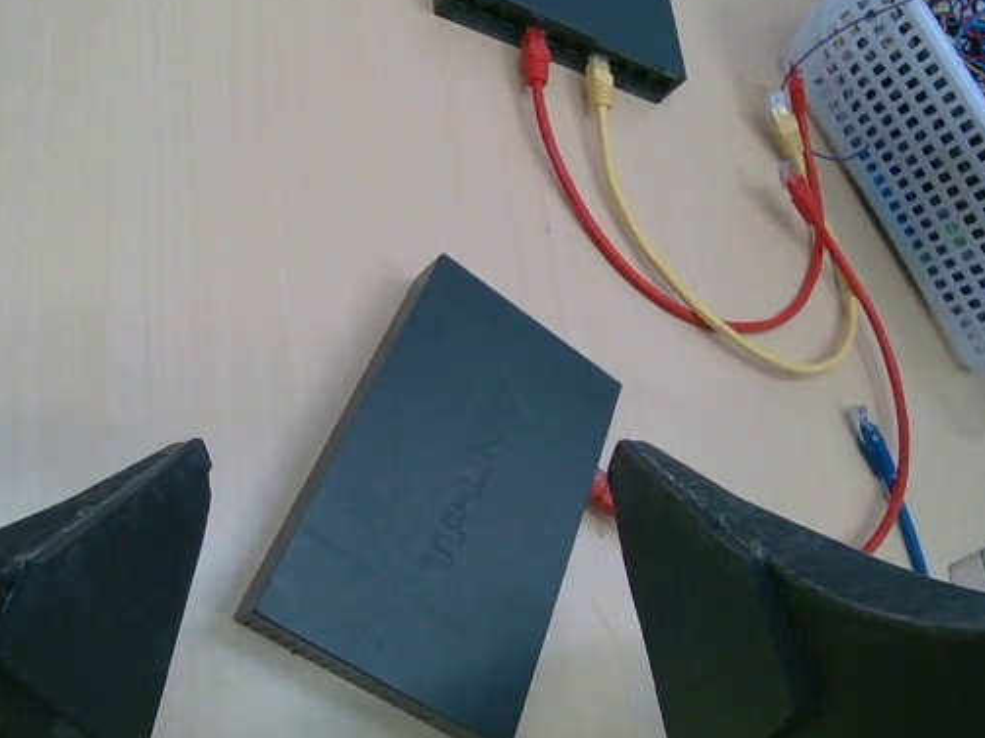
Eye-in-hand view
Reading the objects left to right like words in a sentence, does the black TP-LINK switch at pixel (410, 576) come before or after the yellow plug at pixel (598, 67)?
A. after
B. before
B
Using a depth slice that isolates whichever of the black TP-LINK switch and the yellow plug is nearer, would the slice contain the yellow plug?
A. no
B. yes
A
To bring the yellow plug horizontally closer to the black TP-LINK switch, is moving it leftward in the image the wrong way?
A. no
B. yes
A
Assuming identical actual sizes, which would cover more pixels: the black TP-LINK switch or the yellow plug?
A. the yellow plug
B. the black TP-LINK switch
B
